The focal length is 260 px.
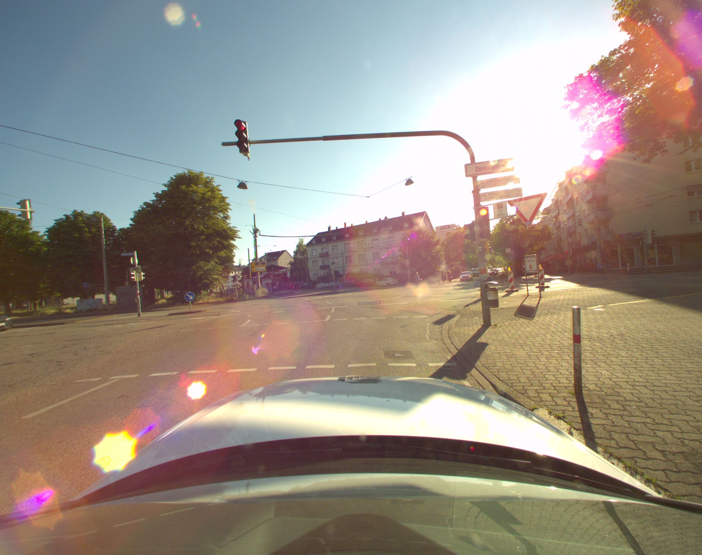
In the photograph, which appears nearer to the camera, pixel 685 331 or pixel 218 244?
pixel 685 331

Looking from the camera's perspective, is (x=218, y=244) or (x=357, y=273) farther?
(x=357, y=273)

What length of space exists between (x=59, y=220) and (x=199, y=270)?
22.2 meters

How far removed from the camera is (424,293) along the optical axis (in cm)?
1795

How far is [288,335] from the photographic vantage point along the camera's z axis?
23.8 feet

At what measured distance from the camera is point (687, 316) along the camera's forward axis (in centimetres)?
574

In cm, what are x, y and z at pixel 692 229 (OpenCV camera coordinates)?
(3645, -501, 2846)

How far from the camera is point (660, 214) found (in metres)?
29.7

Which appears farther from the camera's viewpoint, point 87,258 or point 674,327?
point 87,258

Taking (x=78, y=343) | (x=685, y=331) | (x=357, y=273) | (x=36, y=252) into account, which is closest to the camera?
(x=685, y=331)

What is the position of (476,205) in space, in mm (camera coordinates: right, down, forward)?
(3263, -1867, 7091)

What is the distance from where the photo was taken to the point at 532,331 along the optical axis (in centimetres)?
594

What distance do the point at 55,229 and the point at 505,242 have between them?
201 feet

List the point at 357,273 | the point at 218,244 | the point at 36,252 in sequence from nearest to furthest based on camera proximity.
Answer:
1. the point at 218,244
2. the point at 36,252
3. the point at 357,273

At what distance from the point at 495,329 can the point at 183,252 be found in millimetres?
34578

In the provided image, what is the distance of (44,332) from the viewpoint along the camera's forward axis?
1318 cm

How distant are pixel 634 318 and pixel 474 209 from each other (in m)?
4.37

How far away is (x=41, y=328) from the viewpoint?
1506 centimetres

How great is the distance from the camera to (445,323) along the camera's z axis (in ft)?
25.7

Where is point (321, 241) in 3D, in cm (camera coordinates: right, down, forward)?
(-1037, -1040, 7983)

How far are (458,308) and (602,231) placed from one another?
108 ft

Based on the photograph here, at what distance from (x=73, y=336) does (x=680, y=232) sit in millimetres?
51048

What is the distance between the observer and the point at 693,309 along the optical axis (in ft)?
20.7
